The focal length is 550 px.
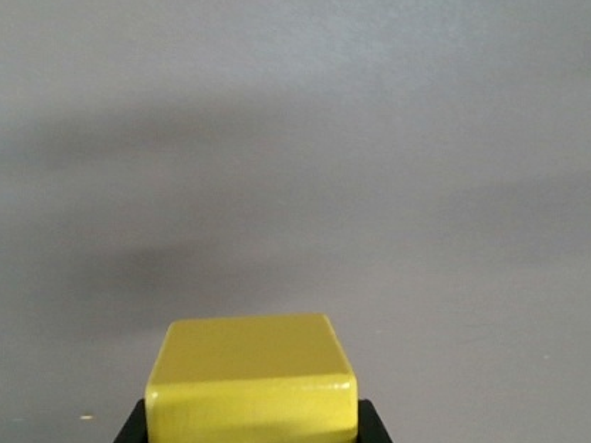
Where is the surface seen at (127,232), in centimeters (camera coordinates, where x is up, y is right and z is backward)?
(-0.7, -10.3, -33.4)

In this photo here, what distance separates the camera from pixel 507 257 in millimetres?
350

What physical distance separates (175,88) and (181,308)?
13.6cm

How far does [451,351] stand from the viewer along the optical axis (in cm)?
36.4

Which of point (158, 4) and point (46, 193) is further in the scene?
point (46, 193)

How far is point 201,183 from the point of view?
32.9 centimetres

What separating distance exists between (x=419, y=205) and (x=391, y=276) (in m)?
0.05

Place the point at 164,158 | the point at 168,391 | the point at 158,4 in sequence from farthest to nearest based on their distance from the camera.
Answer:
the point at 164,158 > the point at 158,4 > the point at 168,391

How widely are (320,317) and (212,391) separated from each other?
0.05 m

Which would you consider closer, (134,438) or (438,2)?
(134,438)

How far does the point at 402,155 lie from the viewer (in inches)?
13.02

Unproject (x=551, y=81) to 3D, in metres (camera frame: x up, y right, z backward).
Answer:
(0.083, 0.151, -0.324)

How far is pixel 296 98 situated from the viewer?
319 mm

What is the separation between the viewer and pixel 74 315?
34.5cm

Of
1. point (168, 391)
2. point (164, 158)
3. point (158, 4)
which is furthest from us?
point (164, 158)

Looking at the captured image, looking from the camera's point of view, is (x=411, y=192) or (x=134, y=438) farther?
(x=411, y=192)

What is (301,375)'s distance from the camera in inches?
5.08

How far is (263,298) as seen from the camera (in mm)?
349

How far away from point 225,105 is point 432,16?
0.13m

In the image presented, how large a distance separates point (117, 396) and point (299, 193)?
0.18 m

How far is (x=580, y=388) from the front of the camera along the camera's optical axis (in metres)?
0.38

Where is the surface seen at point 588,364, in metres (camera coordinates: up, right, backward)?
(-0.097, 0.199, -0.372)

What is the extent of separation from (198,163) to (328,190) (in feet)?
0.26
